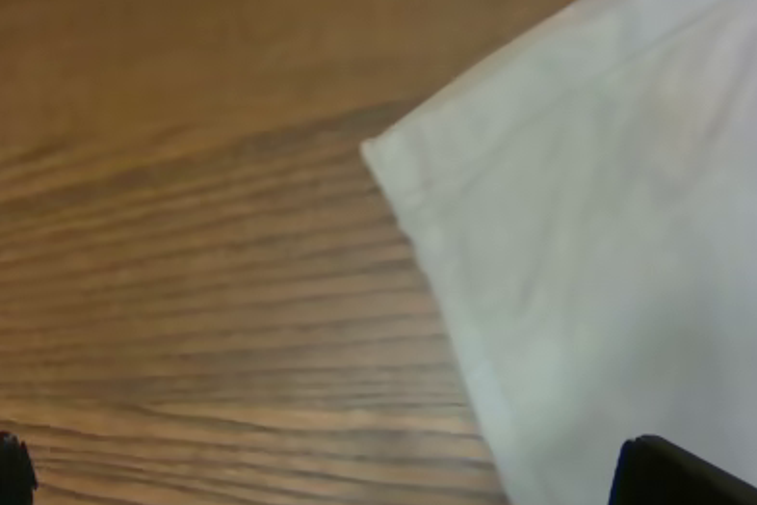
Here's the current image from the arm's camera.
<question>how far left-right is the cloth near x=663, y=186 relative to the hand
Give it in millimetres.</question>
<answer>Roughly 112mm right.</answer>
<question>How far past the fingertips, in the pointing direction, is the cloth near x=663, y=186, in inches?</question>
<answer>4.8in in the pointing direction.</answer>
